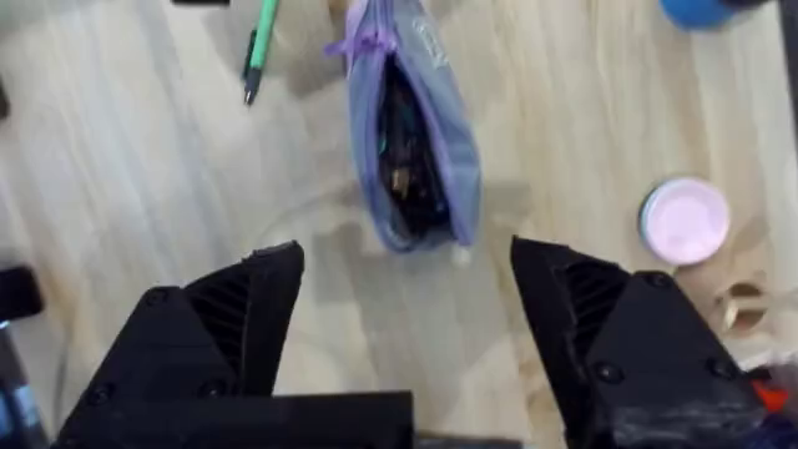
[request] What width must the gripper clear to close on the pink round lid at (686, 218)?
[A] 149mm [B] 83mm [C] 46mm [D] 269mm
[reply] B
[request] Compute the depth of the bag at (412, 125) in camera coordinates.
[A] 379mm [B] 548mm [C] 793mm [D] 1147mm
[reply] A
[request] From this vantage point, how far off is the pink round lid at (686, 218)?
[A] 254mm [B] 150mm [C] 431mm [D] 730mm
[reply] C
